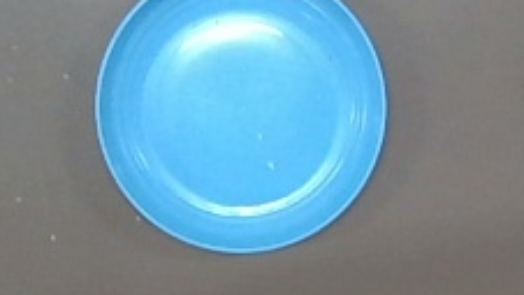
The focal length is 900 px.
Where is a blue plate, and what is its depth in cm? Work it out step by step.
Location: (242, 103)
Edges: (111, 42), (368, 170)
Apparent size = √((368 - 111)² + (170 - 42)²) = 287 px
True size ≈ 19.8 cm
Distance from the camera = focal length × true size / apparent size = 900 × 19.8 / 287 = 62.1 cm
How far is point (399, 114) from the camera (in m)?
0.65
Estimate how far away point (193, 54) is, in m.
0.62
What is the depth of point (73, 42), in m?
0.63
